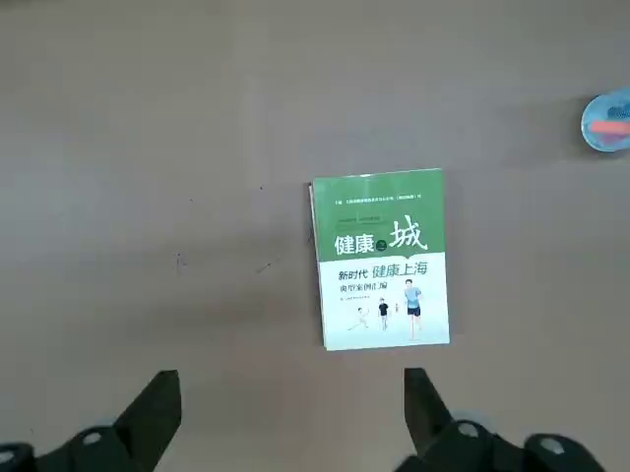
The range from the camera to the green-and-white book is 519 millimeters.
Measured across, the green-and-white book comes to 176 millimeters.
